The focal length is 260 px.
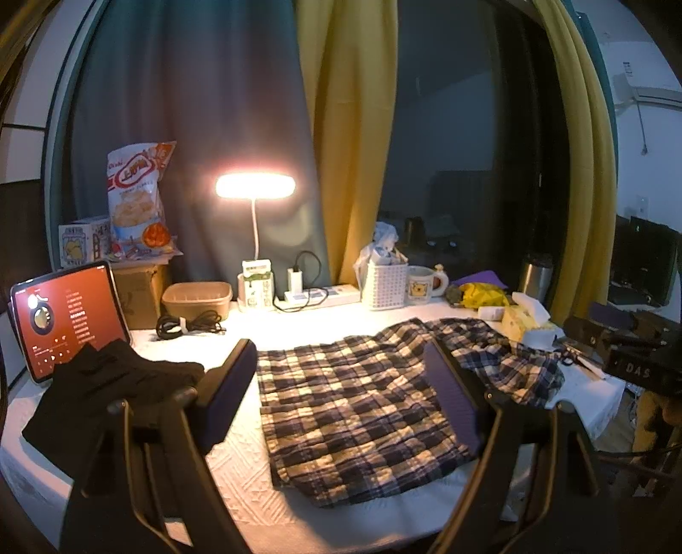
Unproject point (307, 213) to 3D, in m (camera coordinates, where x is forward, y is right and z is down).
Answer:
(0.569, -0.071, -0.140)

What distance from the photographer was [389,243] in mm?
661

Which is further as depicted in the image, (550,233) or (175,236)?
(550,233)

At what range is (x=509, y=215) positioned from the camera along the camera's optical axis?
1.005 meters

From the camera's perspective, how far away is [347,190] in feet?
1.970

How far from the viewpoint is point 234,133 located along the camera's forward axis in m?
0.485

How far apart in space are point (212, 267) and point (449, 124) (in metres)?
1.002

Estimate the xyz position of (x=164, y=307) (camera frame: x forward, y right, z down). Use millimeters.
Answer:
(484, -389, 70)

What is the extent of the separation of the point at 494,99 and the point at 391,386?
1260mm

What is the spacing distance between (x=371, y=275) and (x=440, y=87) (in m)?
0.846

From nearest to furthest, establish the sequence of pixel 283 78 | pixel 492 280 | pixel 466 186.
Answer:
pixel 283 78 < pixel 492 280 < pixel 466 186

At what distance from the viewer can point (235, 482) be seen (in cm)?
18.7

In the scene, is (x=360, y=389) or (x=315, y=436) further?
(x=360, y=389)

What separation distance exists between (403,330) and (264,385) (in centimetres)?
26.3

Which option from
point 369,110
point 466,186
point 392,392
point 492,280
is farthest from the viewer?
point 466,186

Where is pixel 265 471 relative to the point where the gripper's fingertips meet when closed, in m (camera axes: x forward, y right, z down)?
(0.077, -0.077, 0.170)

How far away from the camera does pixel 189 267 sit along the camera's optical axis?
23.59 inches

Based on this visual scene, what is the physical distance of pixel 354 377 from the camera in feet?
1.204

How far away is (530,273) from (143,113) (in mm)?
1021

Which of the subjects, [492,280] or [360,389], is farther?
[492,280]

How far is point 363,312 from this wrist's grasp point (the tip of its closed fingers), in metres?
0.487

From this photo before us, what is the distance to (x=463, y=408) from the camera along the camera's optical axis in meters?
0.072

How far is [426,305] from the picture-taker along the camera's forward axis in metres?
0.639

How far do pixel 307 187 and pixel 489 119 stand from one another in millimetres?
959

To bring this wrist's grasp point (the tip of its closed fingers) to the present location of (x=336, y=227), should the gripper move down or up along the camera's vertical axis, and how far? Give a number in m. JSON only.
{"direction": "up", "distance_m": 0.154}

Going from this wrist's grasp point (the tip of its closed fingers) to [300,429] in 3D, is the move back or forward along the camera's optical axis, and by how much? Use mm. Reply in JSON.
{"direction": "forward", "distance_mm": 110}

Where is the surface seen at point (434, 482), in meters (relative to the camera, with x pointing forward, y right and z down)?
(0.194, 0.099, 0.214)
